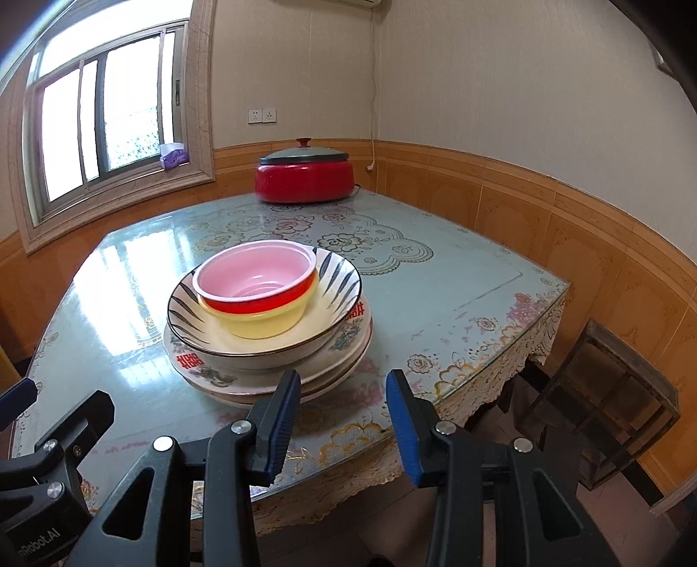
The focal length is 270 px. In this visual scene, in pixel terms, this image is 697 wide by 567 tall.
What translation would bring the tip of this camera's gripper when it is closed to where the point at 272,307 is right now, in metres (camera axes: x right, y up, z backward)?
(-0.056, 0.034, -0.074)

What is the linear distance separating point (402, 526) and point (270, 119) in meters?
2.050

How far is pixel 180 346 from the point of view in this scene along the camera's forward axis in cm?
20.7

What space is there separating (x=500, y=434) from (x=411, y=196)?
1.484 m

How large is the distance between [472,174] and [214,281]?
1.399 meters

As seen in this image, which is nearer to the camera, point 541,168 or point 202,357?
point 202,357

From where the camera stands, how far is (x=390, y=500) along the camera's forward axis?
0.757 m

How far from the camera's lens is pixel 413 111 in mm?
1308

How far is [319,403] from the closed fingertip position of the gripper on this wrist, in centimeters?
11.0

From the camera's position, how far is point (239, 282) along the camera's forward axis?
0.264m

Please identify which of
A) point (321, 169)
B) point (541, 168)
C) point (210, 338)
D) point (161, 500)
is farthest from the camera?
point (541, 168)

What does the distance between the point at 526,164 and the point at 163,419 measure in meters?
1.442

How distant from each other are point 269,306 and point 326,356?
5.9 cm

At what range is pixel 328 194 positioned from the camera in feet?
2.413

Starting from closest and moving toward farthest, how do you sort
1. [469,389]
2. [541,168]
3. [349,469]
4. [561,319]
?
[349,469], [469,389], [541,168], [561,319]

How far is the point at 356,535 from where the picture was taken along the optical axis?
0.650 metres

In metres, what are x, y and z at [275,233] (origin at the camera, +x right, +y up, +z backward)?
(-0.145, 0.151, -0.549)

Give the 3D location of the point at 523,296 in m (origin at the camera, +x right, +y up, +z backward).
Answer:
(0.298, 0.013, -0.371)

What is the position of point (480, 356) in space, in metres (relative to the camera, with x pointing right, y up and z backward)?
(0.154, -0.058, -0.269)

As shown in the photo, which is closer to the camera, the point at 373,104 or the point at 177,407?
the point at 177,407

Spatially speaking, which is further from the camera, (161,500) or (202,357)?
(202,357)

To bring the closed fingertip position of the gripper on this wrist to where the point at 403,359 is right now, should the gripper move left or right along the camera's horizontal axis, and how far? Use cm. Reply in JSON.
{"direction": "right", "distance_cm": 6.1}

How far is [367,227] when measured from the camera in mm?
592

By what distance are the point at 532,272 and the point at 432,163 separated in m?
1.220

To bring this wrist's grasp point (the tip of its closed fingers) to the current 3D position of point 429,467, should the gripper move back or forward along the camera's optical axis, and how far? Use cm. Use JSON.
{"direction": "back", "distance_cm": 6.5}

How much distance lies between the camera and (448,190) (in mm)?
1356

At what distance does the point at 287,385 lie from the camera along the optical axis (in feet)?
0.331
